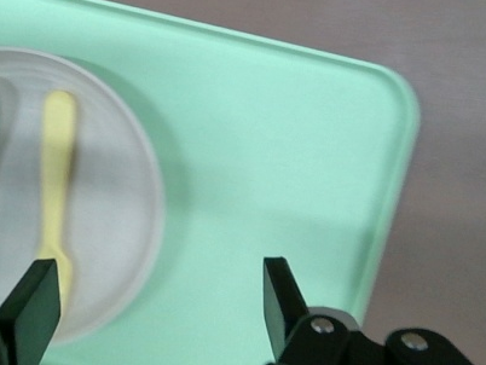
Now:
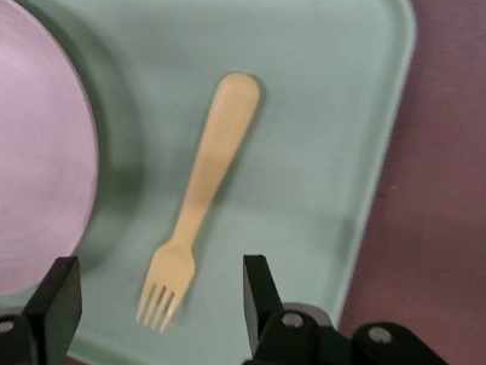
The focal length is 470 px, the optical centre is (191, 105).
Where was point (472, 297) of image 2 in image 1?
[447, 315]
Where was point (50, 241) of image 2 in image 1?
[89, 289]
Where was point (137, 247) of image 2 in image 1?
[176, 291]
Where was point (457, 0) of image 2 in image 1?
[441, 96]
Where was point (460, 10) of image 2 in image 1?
[442, 103]
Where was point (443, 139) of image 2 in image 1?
[429, 196]
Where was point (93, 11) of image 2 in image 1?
[151, 84]
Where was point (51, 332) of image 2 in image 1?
on the gripper
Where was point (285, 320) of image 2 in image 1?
on the gripper
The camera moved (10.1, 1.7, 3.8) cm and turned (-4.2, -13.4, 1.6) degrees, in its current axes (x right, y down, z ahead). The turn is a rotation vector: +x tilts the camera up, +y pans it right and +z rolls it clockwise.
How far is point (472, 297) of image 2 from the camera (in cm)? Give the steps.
Same point in image 1: (447, 315)
Lens distortion: small
Without the rotation = (447, 315) rotated by (4.2, 13.4, -1.6) degrees = (608, 298)
Disparity in x = 608 - 472 = 136 px
Pixels from centre = 608 - 191 = 417 px
Depth = (focal length × move right - pixels from centre × move ahead) / disparity = (470 × 10.1 - 417 × 3.8) / 136 = (4747 - 1584.6) / 136 = 3162.4 / 136 = 23.3 cm
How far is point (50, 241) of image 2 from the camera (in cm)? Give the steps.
Same point in image 1: (89, 289)
Lens distortion: small
Without the rotation = (89, 289) rotated by (4.2, 13.4, -1.6) degrees = (206, 248)
Disparity in x = 206 - 50 = 156 px
Pixels from centre = 206 - 191 = 15 px
Depth = (focal length × move right - pixels from centre × move ahead) / disparity = (470 × 10.1 - 15 × 3.8) / 156 = (4747 - 57) / 156 = 4690 / 156 = 30.1 cm
